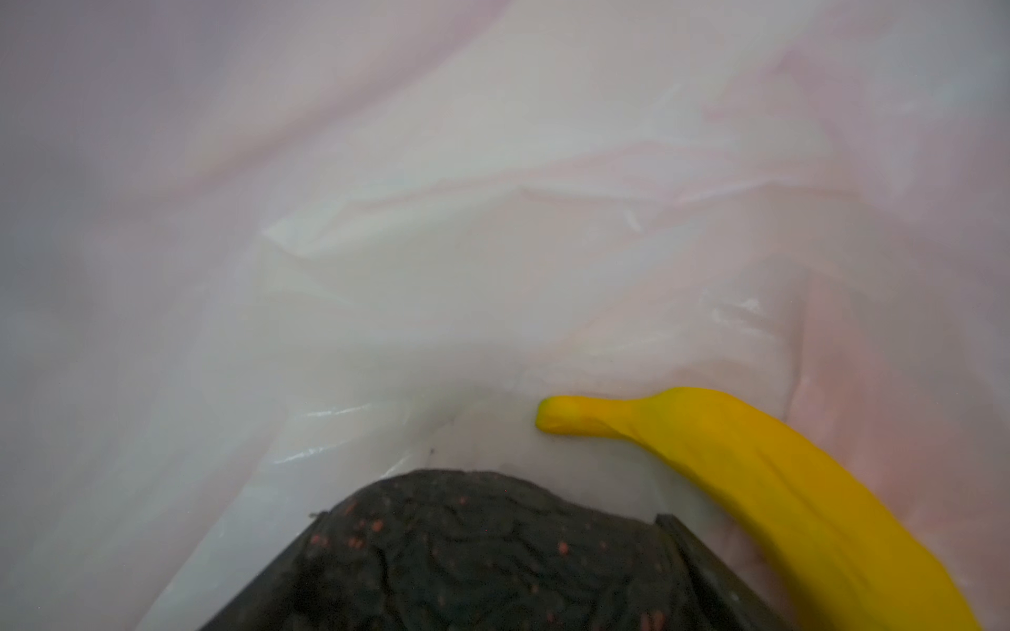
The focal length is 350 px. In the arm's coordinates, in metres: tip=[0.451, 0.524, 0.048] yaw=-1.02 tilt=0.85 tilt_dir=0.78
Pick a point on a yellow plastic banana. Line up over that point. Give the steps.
Yellow plastic banana: pixel (864, 579)
Where the gripper would land: (490, 537)
Error right in the image ≈ 0.085 m
Error up in the image ≈ -0.007 m
Image right, in the arm's axes = (cos(yaw), sin(yaw)) = (cos(-1.02), sin(-1.02)) = (0.523, -0.852)
Image up, in the arm's axes = (-sin(yaw), cos(yaw)) = (0.852, 0.523)
Move = error right × image right + error up × image up = 0.085 × (0.523, -0.852) + (-0.007) × (0.852, 0.523) = (0.038, -0.076) m
Goal = tip + move = (0.451, 0.524) + (0.038, -0.076) = (0.489, 0.448) m
Distance to move = √(0.038² + (-0.076)²) = 0.085 m
Lined up before moving (within 0.02 m)? 0.085 ≥ 0.02, so no
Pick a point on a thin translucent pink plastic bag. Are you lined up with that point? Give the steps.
Thin translucent pink plastic bag: pixel (363, 222)
Where the gripper would land: (490, 537)
Error right in the image ≈ -0.072 m
Error up in the image ≈ 0.127 m
Image right, in the arm's axes = (cos(yaw), sin(yaw)) = (cos(-1.02), sin(-1.02)) = (0.523, -0.852)
Image up, in the arm's axes = (-sin(yaw), cos(yaw)) = (0.852, 0.523)
Move = error right × image right + error up × image up = -0.072 × (0.523, -0.852) + 0.127 × (0.852, 0.523) = (0.071, 0.128) m
Goal = tip + move = (0.451, 0.524) + (0.071, 0.128) = (0.522, 0.652) m
Distance to move = √(0.071² + 0.128²) = 0.146 m
Lined up (within 0.02 m)? 0.146 ≥ 0.02, so no
